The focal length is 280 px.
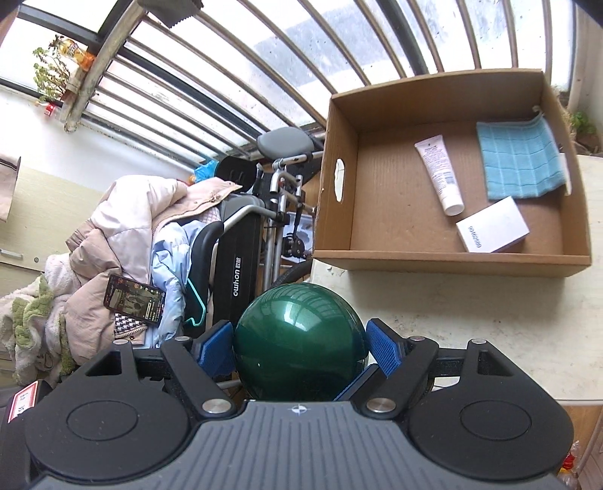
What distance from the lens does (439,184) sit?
14.48 inches

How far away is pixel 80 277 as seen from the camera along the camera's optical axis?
0.496 meters

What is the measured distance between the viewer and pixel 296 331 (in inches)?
4.29

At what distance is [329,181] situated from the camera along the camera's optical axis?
0.410 meters

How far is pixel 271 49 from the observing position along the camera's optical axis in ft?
2.119

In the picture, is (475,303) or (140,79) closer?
(475,303)

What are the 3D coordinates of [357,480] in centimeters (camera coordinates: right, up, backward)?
(0.9, -3.7, -3.6)

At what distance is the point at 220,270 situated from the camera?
590mm

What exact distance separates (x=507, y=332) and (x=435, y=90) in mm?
365

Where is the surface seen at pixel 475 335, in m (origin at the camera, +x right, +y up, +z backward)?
(0.243, -0.107, -0.329)

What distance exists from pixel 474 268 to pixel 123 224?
62.5 cm

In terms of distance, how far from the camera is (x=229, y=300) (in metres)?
0.606

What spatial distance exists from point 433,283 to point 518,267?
0.145 meters

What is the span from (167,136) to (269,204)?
88.7 centimetres

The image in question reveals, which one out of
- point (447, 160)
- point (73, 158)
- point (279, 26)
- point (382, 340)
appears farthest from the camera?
point (73, 158)

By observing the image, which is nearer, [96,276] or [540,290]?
[540,290]

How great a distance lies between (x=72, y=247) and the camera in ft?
1.554

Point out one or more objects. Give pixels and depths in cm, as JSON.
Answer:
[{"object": "cosmetic tube", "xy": [439, 175], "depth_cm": 36.9}, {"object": "folded wheelchair", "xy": [241, 260], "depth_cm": 63.6}, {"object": "blue cloth", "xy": [520, 162], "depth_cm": 30.5}, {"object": "phone", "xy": [135, 300], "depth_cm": 50.1}, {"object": "small white carton", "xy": [492, 225], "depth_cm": 30.6}, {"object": "open cardboard box", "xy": [452, 260], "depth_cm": 26.9}]
